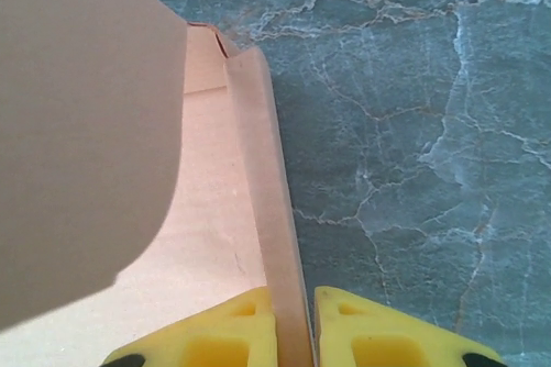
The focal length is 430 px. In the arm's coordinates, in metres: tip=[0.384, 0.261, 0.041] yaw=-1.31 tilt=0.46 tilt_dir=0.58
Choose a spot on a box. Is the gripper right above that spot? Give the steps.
Box: pixel (221, 236)
Spot straight below the gripper: (317, 272)
Offset right in the picture ≈ -0.028 m
Offset up in the picture ≈ 0.009 m
Picture right, in the arm's axes = (cos(yaw), sin(yaw)) = (cos(-1.31), sin(-1.31)) = (0.258, -0.966)
Picture up, in the arm's axes = (-sin(yaw), cos(yaw)) = (0.966, 0.258)
Move = offset right × picture right + offset up × picture up = -0.028 × (0.258, -0.966) + 0.009 × (0.966, 0.258) = (0.001, 0.029) m
New position = tip + move = (0.384, 0.261) + (0.001, 0.029) = (0.385, 0.290) m
Length of the move = √(0.001² + 0.029²) = 0.029 m
Lined up (within 0.02 m)? 0.029 ≥ 0.02, so no
